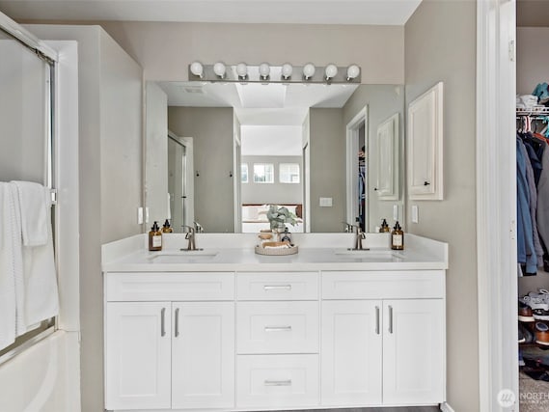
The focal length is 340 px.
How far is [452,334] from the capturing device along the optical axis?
176cm

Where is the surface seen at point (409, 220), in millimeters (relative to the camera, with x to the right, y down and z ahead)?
(905, 97, 2255)

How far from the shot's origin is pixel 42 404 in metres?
1.53

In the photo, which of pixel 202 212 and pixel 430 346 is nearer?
pixel 430 346

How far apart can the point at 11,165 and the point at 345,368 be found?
6.06 ft

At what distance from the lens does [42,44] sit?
1.61 m

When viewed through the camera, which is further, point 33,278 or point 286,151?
point 286,151

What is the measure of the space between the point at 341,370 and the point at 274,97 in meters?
1.76

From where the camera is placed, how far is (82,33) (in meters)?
1.73

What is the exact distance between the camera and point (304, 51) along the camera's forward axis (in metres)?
2.33

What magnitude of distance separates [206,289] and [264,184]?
0.92 meters

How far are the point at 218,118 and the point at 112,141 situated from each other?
77 cm

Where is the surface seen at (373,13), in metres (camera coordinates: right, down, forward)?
(0.64, -1.24, 2.17)

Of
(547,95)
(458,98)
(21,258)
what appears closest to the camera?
(21,258)

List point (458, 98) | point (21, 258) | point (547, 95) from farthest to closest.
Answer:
point (547, 95), point (458, 98), point (21, 258)

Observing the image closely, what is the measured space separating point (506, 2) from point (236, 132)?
161 cm

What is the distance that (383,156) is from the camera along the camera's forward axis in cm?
234

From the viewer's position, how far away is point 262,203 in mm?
2403

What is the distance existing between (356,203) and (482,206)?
100cm

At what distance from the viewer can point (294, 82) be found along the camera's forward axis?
2.33 m

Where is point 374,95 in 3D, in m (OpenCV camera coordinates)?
(0.70, -0.77, 2.35)

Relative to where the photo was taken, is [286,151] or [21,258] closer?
[21,258]

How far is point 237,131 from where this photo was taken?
2389mm
